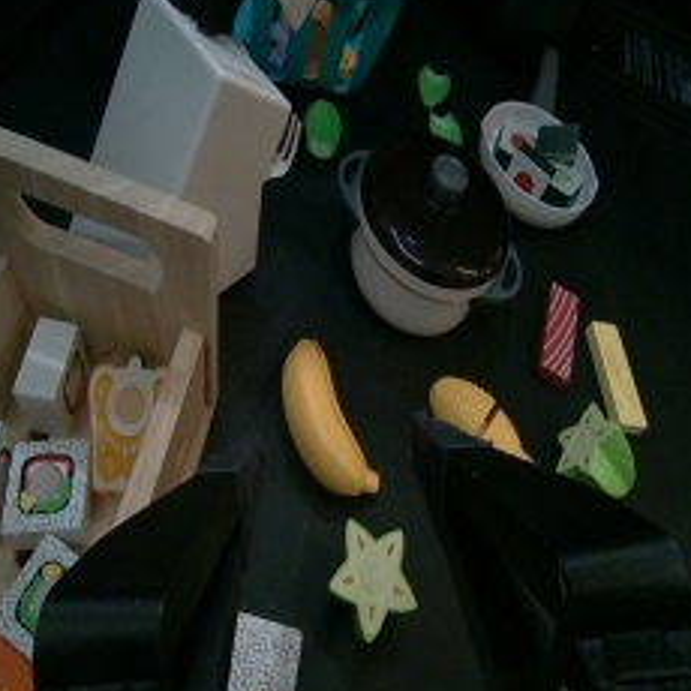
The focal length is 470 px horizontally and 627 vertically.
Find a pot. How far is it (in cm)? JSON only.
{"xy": [431, 238], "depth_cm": 28.4}
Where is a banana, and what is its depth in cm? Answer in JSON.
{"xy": [316, 428], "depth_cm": 25.9}
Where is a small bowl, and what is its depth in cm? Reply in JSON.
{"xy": [527, 208], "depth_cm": 37.5}
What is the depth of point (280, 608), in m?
0.240
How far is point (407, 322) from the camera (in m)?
0.309
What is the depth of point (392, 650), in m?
0.243
